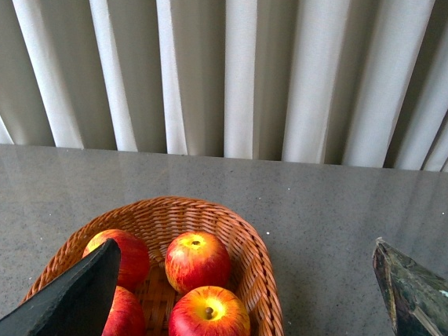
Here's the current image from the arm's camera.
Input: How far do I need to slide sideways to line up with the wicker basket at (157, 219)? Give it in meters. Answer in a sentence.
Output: The left/right gap between the gripper fingers and the wicker basket at (157, 219) measures 0.087 m to the left.
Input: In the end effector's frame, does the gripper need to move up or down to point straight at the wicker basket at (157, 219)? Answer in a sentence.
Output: In the gripper's own frame, the vertical direction toward the wicker basket at (157, 219) is down.
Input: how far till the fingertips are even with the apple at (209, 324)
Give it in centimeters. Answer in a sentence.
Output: Along the gripper's pointing direction, the apple at (209, 324) lies ahead of the fingertips by 8.5 cm.
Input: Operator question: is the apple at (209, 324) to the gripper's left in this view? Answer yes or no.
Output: yes
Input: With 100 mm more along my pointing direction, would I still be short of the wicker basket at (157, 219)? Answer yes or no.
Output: yes
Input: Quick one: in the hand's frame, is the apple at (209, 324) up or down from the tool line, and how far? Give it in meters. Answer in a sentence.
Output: The gripper's vertical error to the apple at (209, 324), expressed in its own frame, is 0.155 m down.
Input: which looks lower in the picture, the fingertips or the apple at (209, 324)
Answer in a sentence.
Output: In the picture, the apple at (209, 324) appears lower than the fingertips.
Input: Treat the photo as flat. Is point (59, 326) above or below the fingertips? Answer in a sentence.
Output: In the photo, point (59, 326) is below the fingertips.
